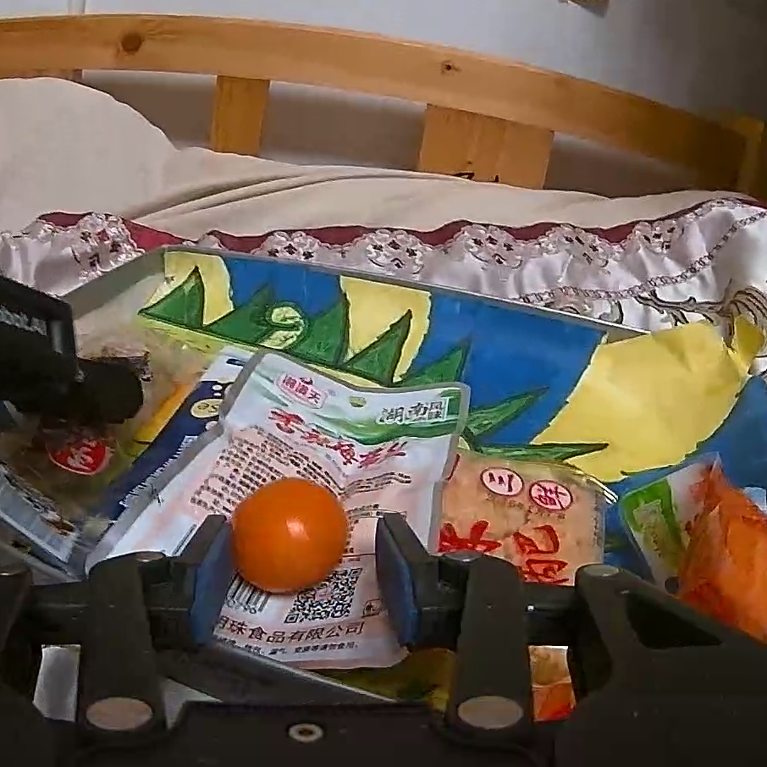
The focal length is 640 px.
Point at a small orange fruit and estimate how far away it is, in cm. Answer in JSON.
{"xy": [291, 526], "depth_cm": 14.9}
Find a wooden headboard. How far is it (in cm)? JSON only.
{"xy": [493, 113], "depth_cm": 50.8}
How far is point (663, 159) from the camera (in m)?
0.507
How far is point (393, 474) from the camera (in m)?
0.202
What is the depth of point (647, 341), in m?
0.305
